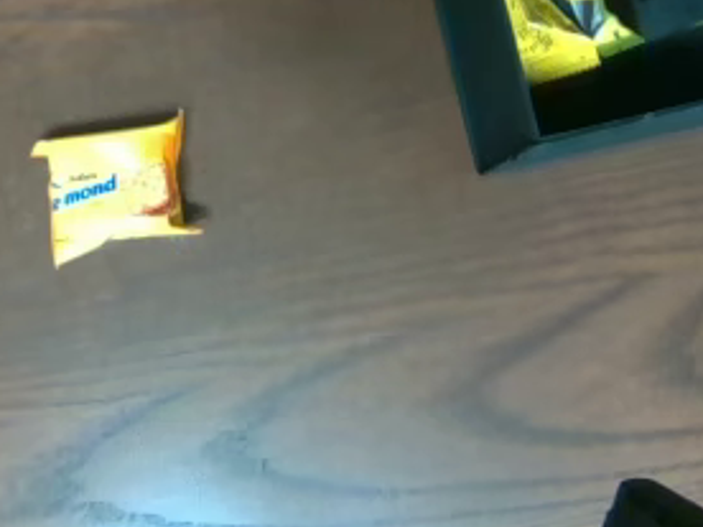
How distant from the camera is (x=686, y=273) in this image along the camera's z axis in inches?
16.30

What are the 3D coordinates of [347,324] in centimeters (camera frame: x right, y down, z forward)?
(-0.4, 2.9, 40.1)

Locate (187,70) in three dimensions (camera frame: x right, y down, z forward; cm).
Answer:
(-8.2, -9.6, 39.8)

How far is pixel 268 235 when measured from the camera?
0.399 m

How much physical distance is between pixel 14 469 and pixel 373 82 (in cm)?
25.7

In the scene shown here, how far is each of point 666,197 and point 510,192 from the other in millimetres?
71

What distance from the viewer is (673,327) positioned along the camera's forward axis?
1.354 feet

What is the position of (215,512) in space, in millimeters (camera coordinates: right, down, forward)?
(-66, 119, 394)

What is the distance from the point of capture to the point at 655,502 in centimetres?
9.2

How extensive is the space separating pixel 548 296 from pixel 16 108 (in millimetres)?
274

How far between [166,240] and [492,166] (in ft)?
0.511

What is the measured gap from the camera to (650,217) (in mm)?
414

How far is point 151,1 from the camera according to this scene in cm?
39.8

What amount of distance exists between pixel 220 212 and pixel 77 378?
0.349 feet

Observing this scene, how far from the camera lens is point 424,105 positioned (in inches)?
16.02

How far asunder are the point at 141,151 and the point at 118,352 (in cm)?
9.9

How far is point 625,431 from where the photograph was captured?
1.344ft

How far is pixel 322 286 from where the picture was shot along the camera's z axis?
0.401 m
